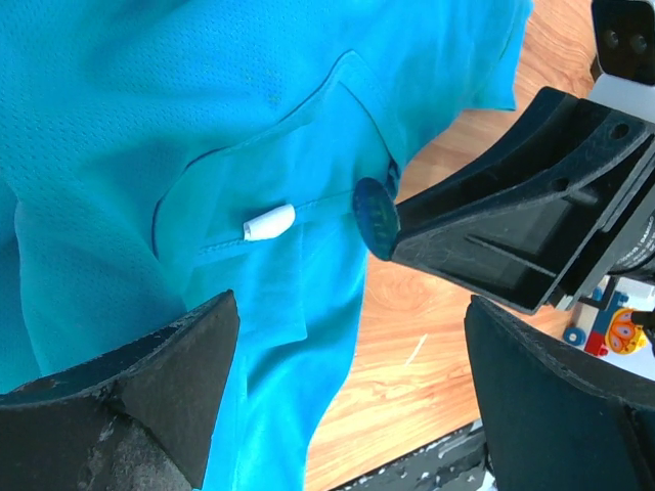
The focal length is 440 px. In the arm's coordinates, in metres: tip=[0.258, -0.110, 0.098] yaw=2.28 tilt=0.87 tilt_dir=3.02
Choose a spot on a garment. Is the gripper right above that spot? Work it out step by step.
Garment: at (128, 120)
Spot straight below the gripper: (244, 245)
Offset right in the picture ≈ -0.057 m
Offset up in the picture ≈ 0.059 m
Picture right, in the arm's axes = (cos(yaw), sin(yaw)) = (cos(2.28), sin(2.28)) = (-0.651, 0.759)
Picture up, in the arm's axes = (-sin(yaw), cos(yaw)) = (-0.759, -0.651)
Move = offset right × picture right + offset up × picture up = -0.057 × (-0.651, 0.759) + 0.059 × (-0.759, -0.651) = (-0.008, -0.082) m
Goal = tip + move = (0.258, -0.110) + (-0.008, -0.082) = (0.250, -0.192) m
Distance to move = √((-0.008)² + (-0.082)²) = 0.082 m
Lined up (within 0.02 m)? 0.082 ≥ 0.02, so no
